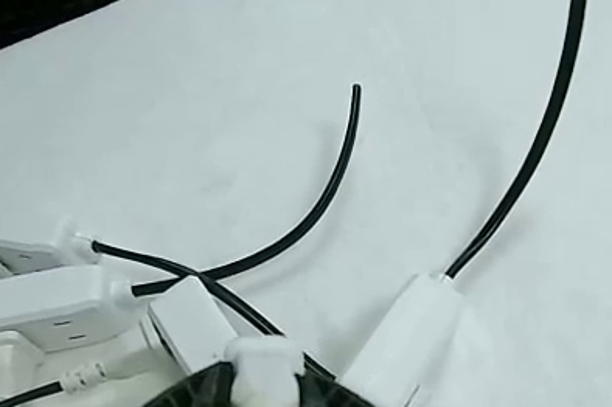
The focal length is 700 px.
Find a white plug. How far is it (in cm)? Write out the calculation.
Position in the image: (69, 306)
Opposite edges: (52, 269), (66, 348)
Size in pixels = sqrt((66 - 52)^2 + (348 - 269)^2) = 80 px
Actual size ≈ 3.0 cm
Distance = focal length * actual size / size in pixels = 700 * 3.0 / 80 = 26.2 cm
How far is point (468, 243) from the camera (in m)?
0.248
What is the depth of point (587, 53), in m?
0.275
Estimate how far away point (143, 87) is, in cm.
34.0
